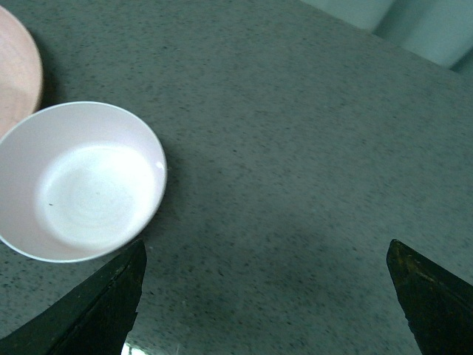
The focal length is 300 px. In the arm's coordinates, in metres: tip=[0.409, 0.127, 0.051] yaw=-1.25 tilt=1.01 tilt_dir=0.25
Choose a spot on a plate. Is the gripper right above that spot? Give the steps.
Plate: pixel (20, 59)
Where the gripper would land: (221, 296)
Error right in the picture ≈ -0.209 m
Error up in the picture ≈ 0.209 m
Picture right, in the arm's axes = (cos(yaw), sin(yaw)) = (cos(-1.25), sin(-1.25)) = (0.315, -0.949)
Picture up, in the arm's axes = (-sin(yaw), cos(yaw)) = (0.949, 0.315)
Move = error right × picture right + error up × picture up = -0.209 × (0.315, -0.949) + 0.209 × (0.949, 0.315) = (0.133, 0.264) m
Goal = tip + move = (0.409, 0.127) + (0.133, 0.264) = (0.542, 0.391) m
Length of the move = √(0.133² + 0.264²) = 0.296 m
Lined up (within 0.02 m)? 0.296 ≥ 0.02, so no
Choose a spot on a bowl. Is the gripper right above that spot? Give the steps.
Bowl: pixel (83, 173)
Where the gripper would land: (221, 296)
Error right in the picture ≈ -0.125 m
Error up in the picture ≈ 0.095 m
Picture right, in the arm's axes = (cos(yaw), sin(yaw)) = (cos(-1.25), sin(-1.25)) = (0.315, -0.949)
Picture up, in the arm's axes = (-sin(yaw), cos(yaw)) = (0.949, 0.315)
Move = error right × picture right + error up × picture up = -0.125 × (0.315, -0.949) + 0.095 × (0.949, 0.315) = (0.051, 0.149) m
Goal = tip + move = (0.409, 0.127) + (0.051, 0.149) = (0.460, 0.276) m
Length of the move = √(0.051² + 0.149²) = 0.157 m
Lined up (within 0.02 m)? 0.157 ≥ 0.02, so no
